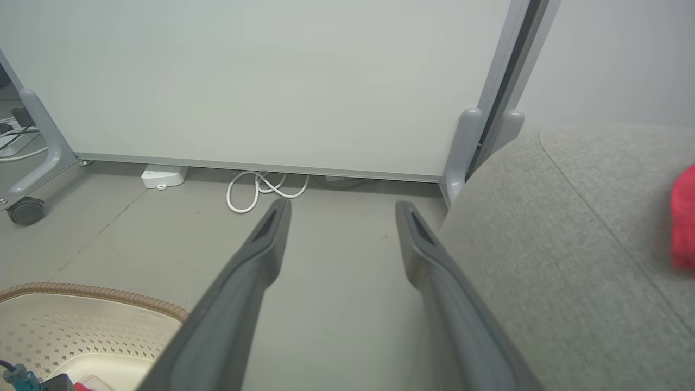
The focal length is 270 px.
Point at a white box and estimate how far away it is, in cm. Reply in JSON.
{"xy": [163, 174], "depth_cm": 66.4}
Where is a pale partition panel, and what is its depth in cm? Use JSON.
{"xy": [271, 82], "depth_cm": 49.9}
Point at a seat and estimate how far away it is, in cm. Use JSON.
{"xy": [543, 245], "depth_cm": 16.0}
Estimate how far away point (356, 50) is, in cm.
45.2
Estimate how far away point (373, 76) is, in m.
0.479
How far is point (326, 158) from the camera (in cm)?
60.0
